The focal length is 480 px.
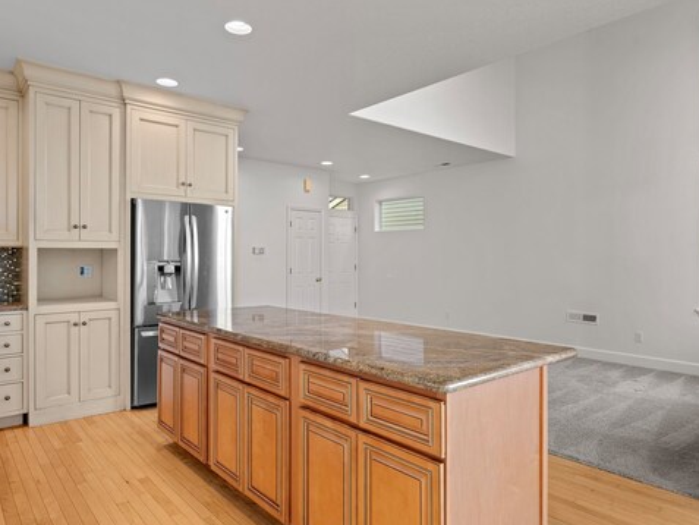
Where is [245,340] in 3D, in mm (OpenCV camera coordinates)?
(-480, 361, 2205)

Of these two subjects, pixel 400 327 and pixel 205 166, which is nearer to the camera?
pixel 400 327

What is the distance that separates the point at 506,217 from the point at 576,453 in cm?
410

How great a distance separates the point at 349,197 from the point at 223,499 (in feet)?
21.7

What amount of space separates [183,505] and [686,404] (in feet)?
13.1

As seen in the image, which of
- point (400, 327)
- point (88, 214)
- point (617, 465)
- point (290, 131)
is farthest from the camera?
point (290, 131)

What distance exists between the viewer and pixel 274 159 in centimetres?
656

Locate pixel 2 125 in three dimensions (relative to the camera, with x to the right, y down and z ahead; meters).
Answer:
(-2.58, -1.02, 3.52)

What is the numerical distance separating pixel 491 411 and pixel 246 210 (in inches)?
213

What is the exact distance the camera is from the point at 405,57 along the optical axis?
3.31 m

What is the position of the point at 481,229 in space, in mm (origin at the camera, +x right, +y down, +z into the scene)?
(1884, -473, 6919)

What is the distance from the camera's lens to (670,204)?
518cm

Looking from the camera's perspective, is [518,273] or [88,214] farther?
[518,273]

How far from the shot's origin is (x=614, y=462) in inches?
115

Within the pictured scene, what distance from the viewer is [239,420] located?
2284mm

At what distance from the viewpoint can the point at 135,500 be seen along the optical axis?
2.40 meters

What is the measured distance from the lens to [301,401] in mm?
1912

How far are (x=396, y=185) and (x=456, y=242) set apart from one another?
150 centimetres

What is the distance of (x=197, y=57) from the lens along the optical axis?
327cm

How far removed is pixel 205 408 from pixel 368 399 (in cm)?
132

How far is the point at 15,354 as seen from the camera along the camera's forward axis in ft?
11.0

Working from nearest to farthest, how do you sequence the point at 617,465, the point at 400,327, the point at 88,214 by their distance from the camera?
the point at 400,327, the point at 617,465, the point at 88,214

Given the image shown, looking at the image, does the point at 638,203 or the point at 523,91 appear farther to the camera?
the point at 523,91
